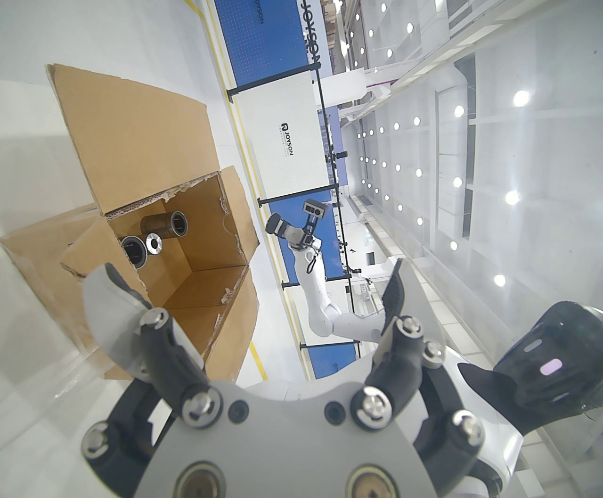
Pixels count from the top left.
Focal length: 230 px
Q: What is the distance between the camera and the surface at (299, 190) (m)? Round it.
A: Close to 3.1 metres.
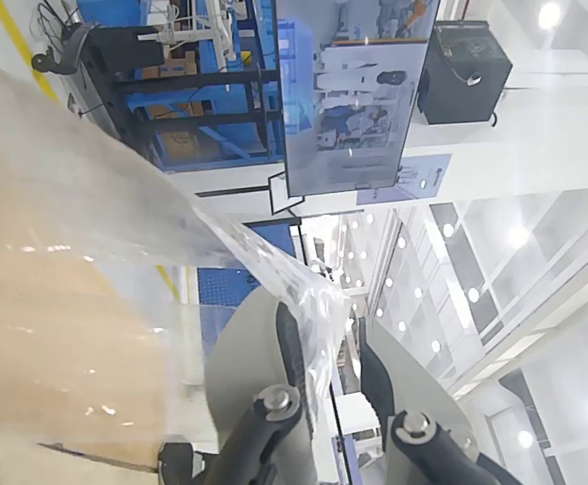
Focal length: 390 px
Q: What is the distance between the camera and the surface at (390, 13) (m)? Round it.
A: Close to 2.0 metres.
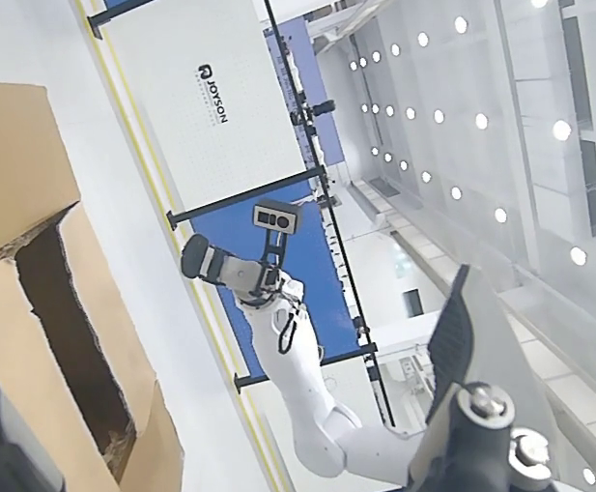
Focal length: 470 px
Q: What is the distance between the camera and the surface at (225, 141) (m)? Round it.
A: Close to 3.0 metres.
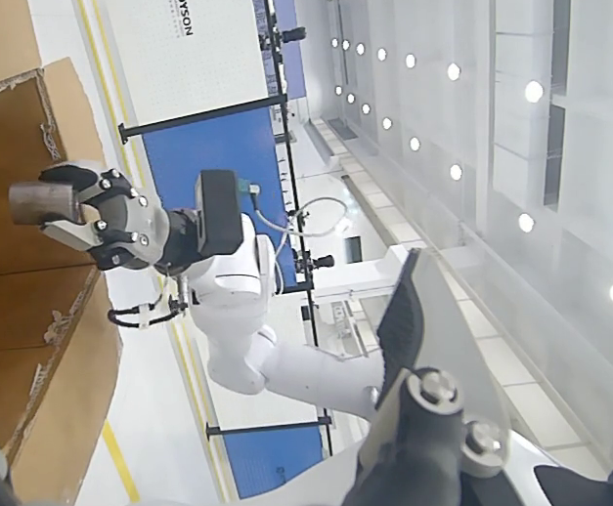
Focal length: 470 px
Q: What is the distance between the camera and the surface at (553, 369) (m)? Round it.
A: Close to 6.5 metres.
